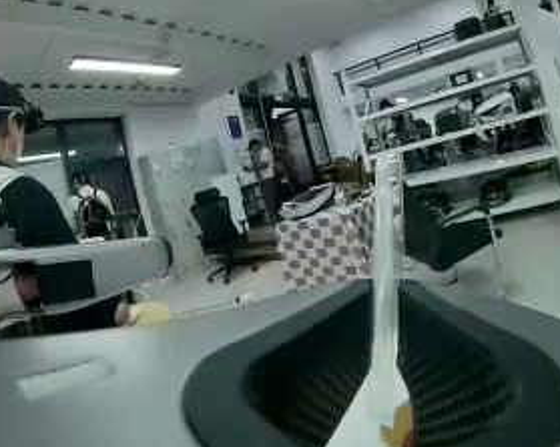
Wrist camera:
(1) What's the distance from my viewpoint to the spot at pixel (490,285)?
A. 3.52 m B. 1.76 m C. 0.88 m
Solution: B
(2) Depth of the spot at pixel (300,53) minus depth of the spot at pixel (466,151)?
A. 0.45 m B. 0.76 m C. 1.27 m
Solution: B
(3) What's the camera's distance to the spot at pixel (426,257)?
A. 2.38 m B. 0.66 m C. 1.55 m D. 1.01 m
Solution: C
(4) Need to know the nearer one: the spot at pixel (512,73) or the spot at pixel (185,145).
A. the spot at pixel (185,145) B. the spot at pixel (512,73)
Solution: B
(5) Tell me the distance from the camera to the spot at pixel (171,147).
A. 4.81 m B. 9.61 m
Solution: A
